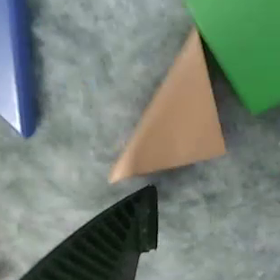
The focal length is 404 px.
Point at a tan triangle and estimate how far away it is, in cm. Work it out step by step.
Position in the image: (171, 125)
Edge pixels: (150, 103), (224, 146)
Size in pixels = √((224 − 150)² + (146 − 103)²) = 86 px
Actual size ≈ 2.4 cm
Depth = focal length × actual size / size in pixels = 404 × 2.4 / 86 = 11.3 cm
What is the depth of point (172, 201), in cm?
12.7
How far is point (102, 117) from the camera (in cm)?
11.7
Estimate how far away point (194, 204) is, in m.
0.127
